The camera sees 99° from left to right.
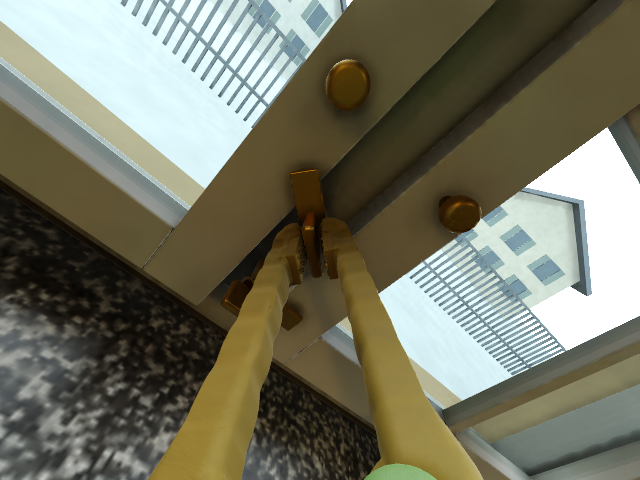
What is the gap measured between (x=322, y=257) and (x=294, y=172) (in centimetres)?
5.6

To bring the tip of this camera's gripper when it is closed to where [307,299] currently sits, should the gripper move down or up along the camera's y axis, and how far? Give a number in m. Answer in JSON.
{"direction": "down", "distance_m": 0.048}

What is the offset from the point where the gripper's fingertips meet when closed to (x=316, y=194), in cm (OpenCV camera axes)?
(0.2, -2.9, -0.4)

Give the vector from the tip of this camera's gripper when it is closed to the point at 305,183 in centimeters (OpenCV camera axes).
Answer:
(-0.5, -3.5, -0.6)

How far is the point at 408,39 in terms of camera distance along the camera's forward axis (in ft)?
0.464

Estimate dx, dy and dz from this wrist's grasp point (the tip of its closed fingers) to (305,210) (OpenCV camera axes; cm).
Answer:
(-0.5, -1.9, 0.1)

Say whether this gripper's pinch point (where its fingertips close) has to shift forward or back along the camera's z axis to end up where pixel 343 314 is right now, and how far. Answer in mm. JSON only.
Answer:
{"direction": "forward", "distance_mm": 52}

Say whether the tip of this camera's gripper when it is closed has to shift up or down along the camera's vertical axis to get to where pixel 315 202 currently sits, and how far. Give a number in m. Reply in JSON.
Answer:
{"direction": "up", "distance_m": 0.024}

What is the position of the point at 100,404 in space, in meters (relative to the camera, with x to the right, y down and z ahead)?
(-0.147, 0.110, 0.182)

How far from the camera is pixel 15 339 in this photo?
173 mm

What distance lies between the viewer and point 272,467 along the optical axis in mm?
235

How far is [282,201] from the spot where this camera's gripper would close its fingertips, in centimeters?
3.6

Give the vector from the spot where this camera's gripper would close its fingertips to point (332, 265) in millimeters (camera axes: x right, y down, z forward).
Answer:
(10, 13, -34)

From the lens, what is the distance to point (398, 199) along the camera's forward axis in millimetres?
180

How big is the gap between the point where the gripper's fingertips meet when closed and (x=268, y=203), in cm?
4.2

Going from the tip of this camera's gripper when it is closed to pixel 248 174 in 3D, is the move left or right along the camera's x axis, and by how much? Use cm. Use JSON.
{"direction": "left", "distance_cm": 4.3}

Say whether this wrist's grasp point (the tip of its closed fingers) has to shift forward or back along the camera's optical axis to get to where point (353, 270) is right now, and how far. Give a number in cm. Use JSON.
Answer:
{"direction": "back", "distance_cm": 5.7}

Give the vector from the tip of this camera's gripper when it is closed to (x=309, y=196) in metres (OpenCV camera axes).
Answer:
(-0.003, -0.028, -0.003)

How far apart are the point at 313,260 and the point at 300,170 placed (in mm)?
56
